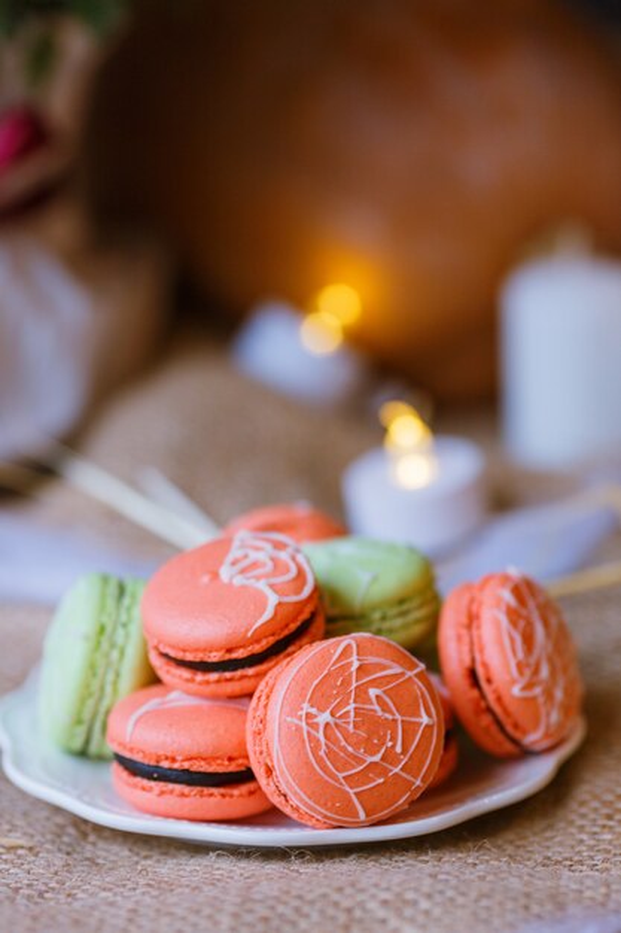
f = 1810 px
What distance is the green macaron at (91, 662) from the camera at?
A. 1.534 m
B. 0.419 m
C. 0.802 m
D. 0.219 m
B.

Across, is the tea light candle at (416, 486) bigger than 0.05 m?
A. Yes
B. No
B.

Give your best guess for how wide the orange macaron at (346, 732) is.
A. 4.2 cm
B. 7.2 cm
A.

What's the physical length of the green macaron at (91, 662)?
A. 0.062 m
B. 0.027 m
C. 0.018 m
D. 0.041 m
D.

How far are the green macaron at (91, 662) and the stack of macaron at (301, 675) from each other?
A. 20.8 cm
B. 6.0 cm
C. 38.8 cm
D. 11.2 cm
B.

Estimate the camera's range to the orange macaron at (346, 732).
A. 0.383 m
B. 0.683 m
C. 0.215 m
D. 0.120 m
A.

